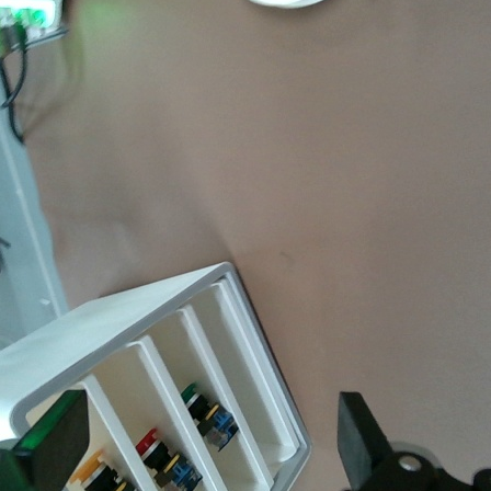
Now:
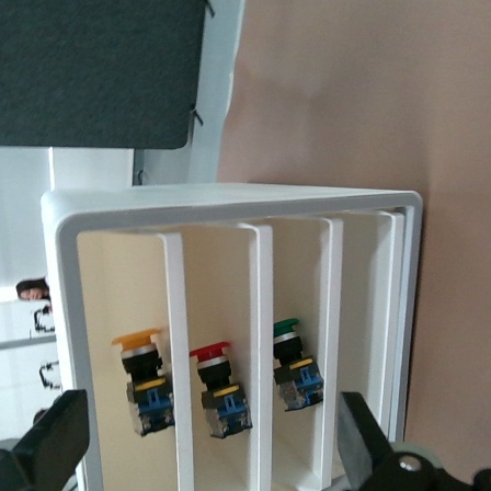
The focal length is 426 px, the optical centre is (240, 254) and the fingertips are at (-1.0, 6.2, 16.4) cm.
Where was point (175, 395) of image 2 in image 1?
[142, 487]
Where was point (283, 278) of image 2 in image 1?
[171, 362]
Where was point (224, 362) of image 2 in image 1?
[159, 444]
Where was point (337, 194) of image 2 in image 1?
[179, 289]
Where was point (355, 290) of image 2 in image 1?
[221, 342]
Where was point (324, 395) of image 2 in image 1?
[238, 423]
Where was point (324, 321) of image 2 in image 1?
[212, 373]
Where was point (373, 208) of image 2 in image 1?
[205, 286]
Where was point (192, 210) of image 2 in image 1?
[94, 354]
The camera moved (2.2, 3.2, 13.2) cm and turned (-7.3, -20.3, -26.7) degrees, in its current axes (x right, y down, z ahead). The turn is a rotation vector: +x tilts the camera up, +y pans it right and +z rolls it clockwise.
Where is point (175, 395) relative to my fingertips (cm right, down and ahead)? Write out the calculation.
In image 1: (142, 487)
Lens distortion: small
Corrected for the turn = (142, 487) rotated by (7.3, 20.3, 26.7) degrees = (218, 384)
Shift in x = 218 − 175 = 43 px
Pixels from centre = 218 − 240 = -22 px
Depth = (focal length × move right − pixels from centre × move ahead) ÷ shift = (426 × 2.2 − (-22) × 13.2) ÷ 43 = (937.2 − (-290.4)) ÷ 43 = 1227.6 ÷ 43 = 28.5 cm
Right of the camera = (x − centre x) × depth ÷ focal length = (175 − 240) × 28.5 ÷ 426 = -4.3 cm
Down from the camera = (y − centre y) × depth ÷ focal length = (395 − 254) × 28.5 ÷ 426 = 9.4 cm
Offset = (right, down, depth) − fingertips = (-4.3, 9.4, 28.5) − (-1.0, 6.2, 16.4) = (-3.3, 3.2, 12.1) cm
Between the fingers? no
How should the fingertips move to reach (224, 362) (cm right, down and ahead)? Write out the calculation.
In image 1: (159, 444)
Lens distortion: small
Corrected for the turn = (159, 444) rotated by (7.3, 20.3, 26.7) degrees = (247, 360)
Shift in x = 247 − 224 = 23 px
Pixels from centre = 247 − 240 = 7 px
Depth = (focal length × move right − pixels from centre × move ahead) ÷ shift = (426 × 2.2 − 7 × 13.2) ÷ 23 = (937.2 − 92.4) ÷ 23 = 844.8 ÷ 23 = 36.7 cm
Right of the camera = (x − centre x) × depth ÷ focal length = (224 − 240) × 36.7 ÷ 426 = -1.4 cm
Down from the camera = (y − centre y) × depth ÷ focal length = (362 − 254) × 36.7 ÷ 426 = 9.3 cm
Offset = (right, down, depth) − fingertips = (-1.4, 9.3, 36.7) − (-1.0, 6.2, 16.4) = (-0.4, 3.1, 20.3) cm
Between the fingers? no
